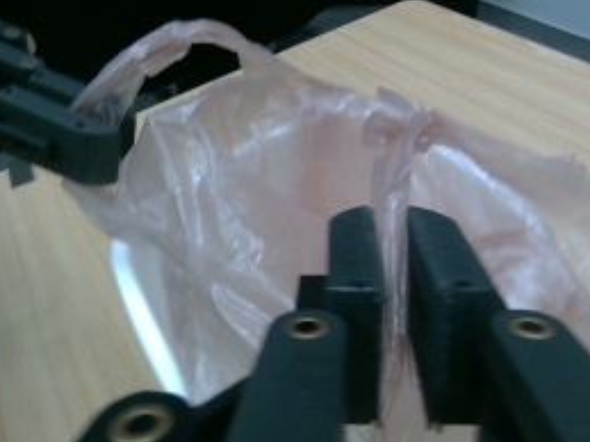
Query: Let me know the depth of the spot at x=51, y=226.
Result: 44.0 cm
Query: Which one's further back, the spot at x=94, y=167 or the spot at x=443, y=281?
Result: the spot at x=94, y=167
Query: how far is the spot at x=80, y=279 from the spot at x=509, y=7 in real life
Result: 172.9 cm
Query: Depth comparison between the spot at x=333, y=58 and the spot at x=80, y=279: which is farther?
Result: the spot at x=333, y=58
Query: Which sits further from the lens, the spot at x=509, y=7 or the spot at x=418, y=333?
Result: the spot at x=509, y=7
